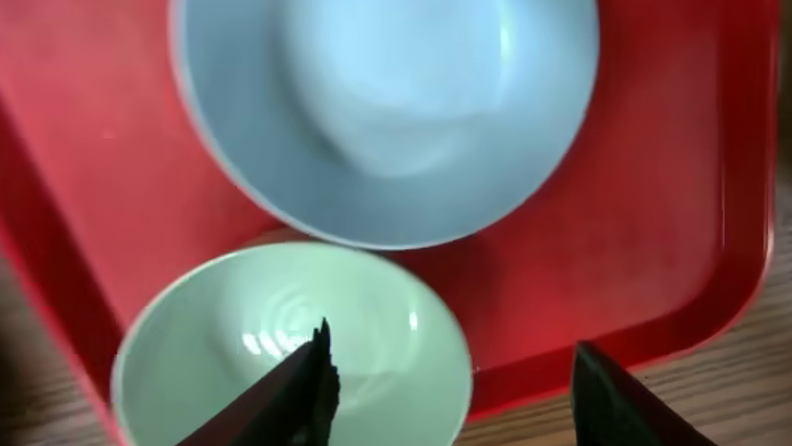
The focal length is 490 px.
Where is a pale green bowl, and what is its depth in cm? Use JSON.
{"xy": [245, 307], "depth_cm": 20.2}
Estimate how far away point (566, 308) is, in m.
0.235
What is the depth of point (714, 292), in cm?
24.2
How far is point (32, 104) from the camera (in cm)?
17.0
